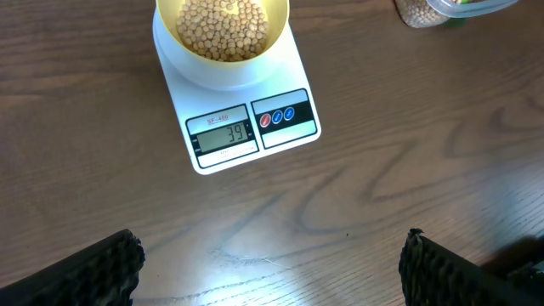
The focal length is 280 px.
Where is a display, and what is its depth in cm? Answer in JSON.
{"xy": [231, 134], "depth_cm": 30.3}
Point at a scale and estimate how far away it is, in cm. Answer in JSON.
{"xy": [244, 123], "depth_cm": 30.6}
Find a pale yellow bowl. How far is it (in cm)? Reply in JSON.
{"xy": [276, 17], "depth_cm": 28.1}
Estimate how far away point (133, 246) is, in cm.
9.8
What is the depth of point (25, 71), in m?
0.284
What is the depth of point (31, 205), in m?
0.274
